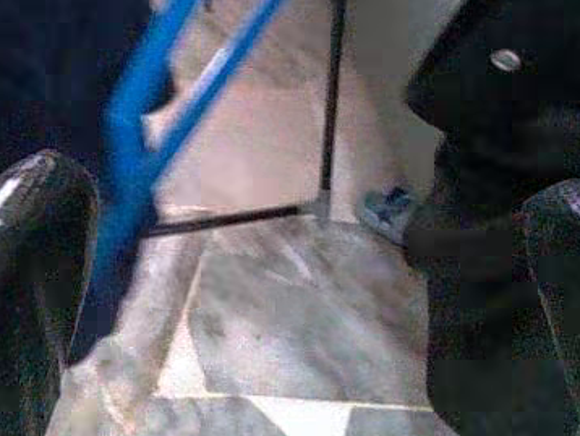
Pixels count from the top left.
Question: how far apart pixel [399, 347] and pixel [2, 295]
Report lengths in millimeters.
Answer: Best guess: 924 mm.

Question: I'm trying to tell which is farther from the camera, pixel [52, 357] or pixel [281, 300].
Answer: Pixel [281, 300] is further.

Question: Could you work out the distance between pixel [182, 350] and pixel [52, 357]? Report lengths in millimeters.
Answer: Around 835 mm, point to point.

Question: Which is the more faraway one, pixel [399, 347] or pixel [2, 295]?
Answer: Pixel [399, 347] sits farther back.

